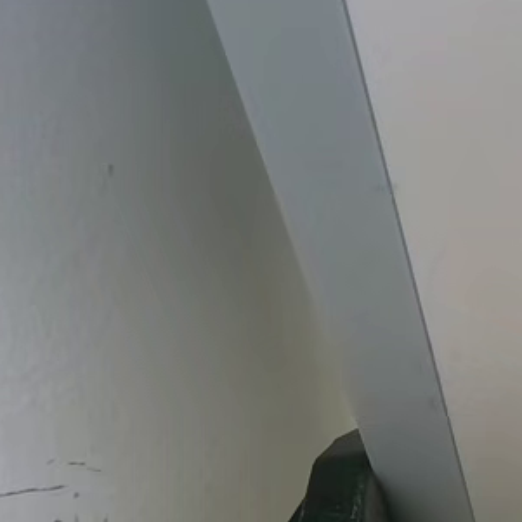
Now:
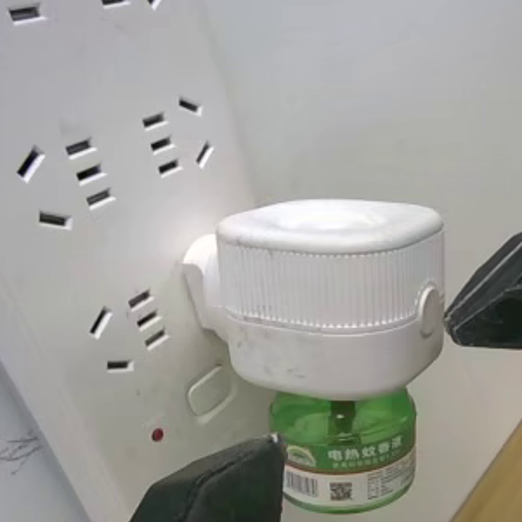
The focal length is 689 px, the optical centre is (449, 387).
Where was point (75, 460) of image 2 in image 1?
out of view
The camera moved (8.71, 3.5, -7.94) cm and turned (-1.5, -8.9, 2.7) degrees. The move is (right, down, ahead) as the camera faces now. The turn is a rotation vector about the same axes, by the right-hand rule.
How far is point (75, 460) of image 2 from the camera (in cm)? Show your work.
Same point in image 1: out of view, so can't triangulate
Depth by eye ≈ 19.3 cm
